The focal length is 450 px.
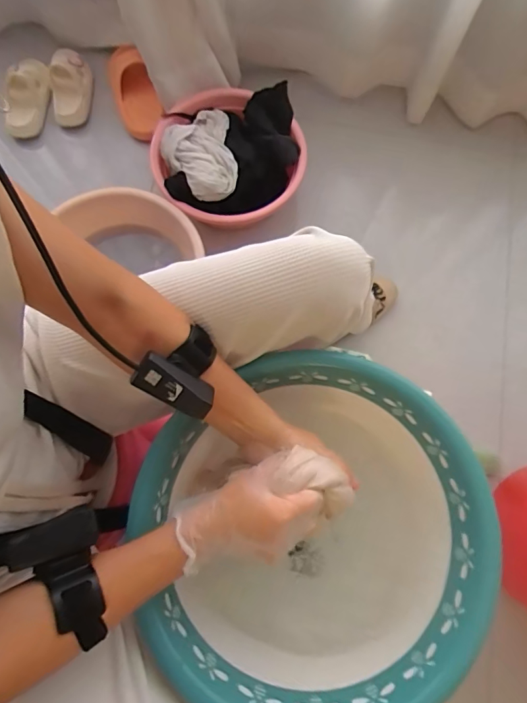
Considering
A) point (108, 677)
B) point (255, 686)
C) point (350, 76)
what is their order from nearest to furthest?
point (108, 677), point (255, 686), point (350, 76)

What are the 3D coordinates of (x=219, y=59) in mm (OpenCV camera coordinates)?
(-90, -597, 902)

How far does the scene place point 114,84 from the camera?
3.350 ft

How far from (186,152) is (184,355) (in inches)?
21.69

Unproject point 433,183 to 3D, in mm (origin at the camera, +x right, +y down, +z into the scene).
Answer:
(413, -409, 1069)

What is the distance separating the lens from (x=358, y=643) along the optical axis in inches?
20.35

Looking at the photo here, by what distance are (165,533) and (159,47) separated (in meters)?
0.84

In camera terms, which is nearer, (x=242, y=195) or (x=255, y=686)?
(x=255, y=686)

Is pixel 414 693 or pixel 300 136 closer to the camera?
pixel 414 693

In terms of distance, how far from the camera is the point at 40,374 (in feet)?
1.53

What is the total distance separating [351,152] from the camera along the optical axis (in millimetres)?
1044

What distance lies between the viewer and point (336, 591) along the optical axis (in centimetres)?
56.2

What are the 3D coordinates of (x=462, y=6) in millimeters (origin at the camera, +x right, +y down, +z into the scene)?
(377, -655, 828)

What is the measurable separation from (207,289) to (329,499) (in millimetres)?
240

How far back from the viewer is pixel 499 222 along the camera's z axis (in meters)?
1.07

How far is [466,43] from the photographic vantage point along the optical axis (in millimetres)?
898

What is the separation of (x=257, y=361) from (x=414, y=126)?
0.85 metres

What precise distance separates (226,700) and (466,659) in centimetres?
23.1

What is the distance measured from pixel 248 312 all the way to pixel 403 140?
82.6cm

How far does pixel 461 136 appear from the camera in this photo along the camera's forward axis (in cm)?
103.8

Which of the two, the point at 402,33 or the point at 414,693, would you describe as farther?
the point at 402,33

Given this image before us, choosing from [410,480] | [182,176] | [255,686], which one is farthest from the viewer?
[182,176]

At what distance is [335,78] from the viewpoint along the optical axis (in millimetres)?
996
